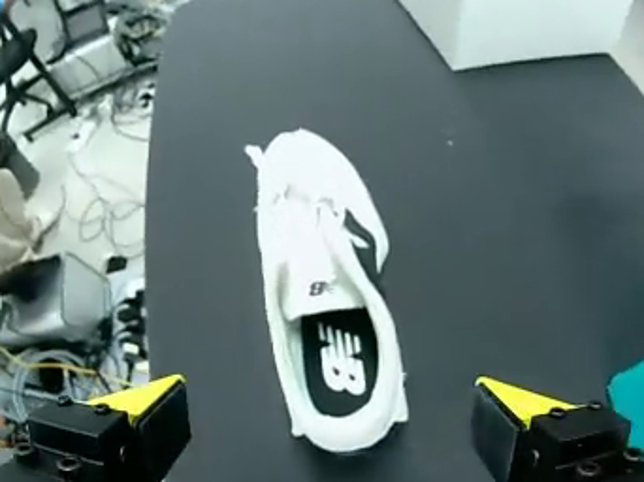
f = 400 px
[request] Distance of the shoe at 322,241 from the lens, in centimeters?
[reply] 28.9 cm
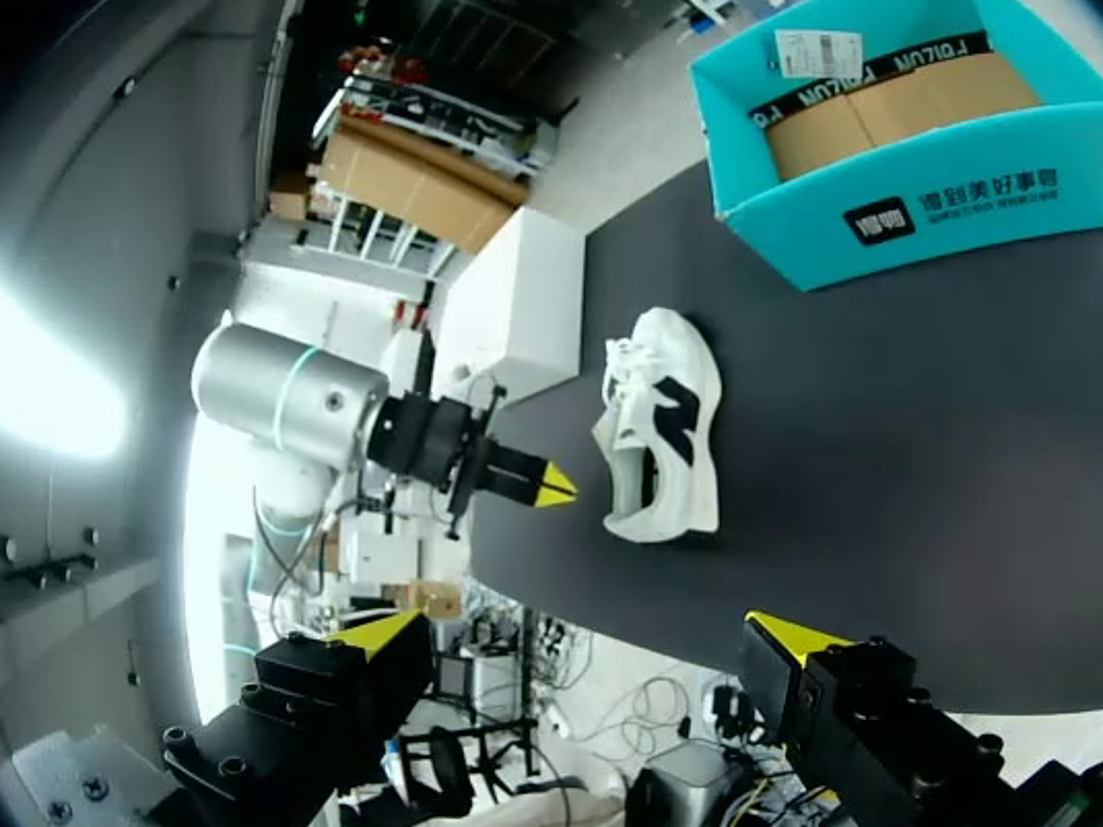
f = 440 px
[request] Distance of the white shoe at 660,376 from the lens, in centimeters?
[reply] 47.9 cm
